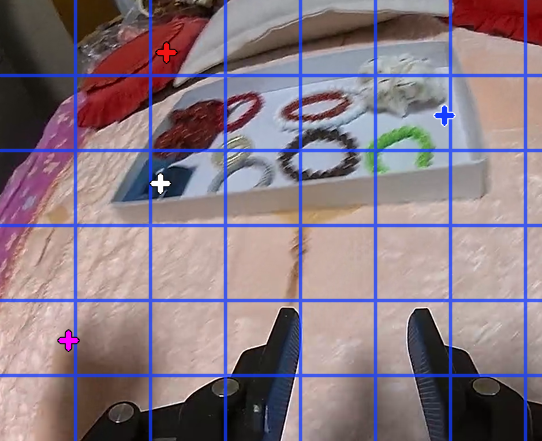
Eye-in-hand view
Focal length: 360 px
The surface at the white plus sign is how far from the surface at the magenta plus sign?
Approximately 7.0 inches.
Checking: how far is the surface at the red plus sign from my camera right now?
Approximately 21.6 inches.
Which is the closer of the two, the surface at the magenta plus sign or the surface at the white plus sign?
The surface at the magenta plus sign.
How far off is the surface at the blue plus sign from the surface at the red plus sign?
Approximately 18.6 inches.
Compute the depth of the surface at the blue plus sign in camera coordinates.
Approximately 10.9 inches.
